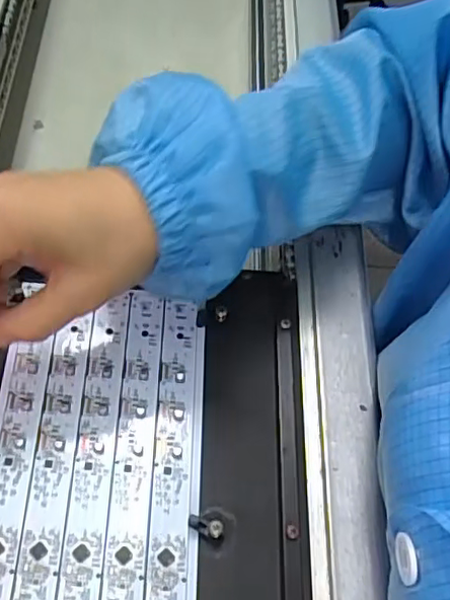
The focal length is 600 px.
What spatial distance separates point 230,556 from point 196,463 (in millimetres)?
53

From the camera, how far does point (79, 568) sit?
0.307 m

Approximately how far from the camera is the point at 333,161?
0.323 meters

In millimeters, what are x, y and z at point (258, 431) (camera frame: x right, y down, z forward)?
(19, 77, 353)

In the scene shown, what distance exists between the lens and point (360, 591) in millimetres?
309

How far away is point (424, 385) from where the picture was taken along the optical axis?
26.0 cm

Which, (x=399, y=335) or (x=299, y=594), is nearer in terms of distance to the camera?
(x=299, y=594)

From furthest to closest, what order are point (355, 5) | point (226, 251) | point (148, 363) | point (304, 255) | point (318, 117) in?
point (355, 5), point (304, 255), point (148, 363), point (318, 117), point (226, 251)

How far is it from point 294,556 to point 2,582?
0.497 feet

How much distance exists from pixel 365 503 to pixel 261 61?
0.757 m

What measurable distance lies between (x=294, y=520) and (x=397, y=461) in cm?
8.5

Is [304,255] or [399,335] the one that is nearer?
[399,335]

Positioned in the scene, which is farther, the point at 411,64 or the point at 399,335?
the point at 399,335

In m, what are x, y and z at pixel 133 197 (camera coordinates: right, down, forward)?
(-0.041, -0.046, 0.271)

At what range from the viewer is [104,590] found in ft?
0.995

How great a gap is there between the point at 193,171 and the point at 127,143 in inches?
1.88

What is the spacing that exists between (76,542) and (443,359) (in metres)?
0.207

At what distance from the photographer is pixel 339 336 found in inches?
15.14

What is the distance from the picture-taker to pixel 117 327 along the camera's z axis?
0.379m

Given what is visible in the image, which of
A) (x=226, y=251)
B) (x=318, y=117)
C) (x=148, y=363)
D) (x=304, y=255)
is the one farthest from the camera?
(x=304, y=255)

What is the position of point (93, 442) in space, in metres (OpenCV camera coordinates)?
(-0.075, 0.082, 0.339)

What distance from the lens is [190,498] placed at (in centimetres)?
33.3

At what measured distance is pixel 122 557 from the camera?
1.024ft
